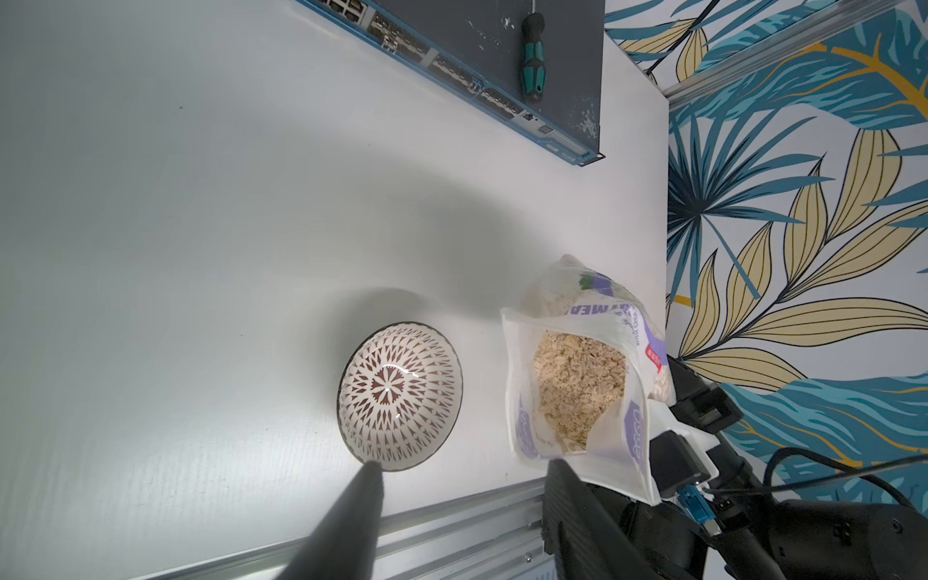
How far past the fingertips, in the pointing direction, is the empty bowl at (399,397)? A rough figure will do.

Approx. 17 cm

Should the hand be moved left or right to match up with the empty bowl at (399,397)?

Left

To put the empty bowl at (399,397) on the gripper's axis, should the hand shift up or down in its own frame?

Down

